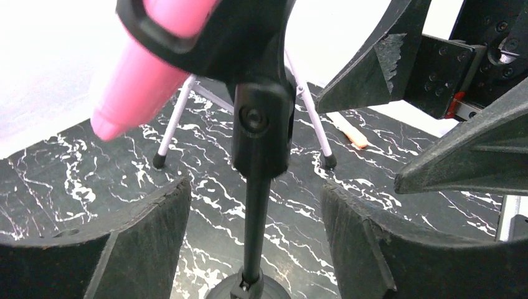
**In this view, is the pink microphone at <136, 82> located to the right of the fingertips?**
nope

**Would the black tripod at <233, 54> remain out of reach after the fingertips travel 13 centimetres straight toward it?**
nope

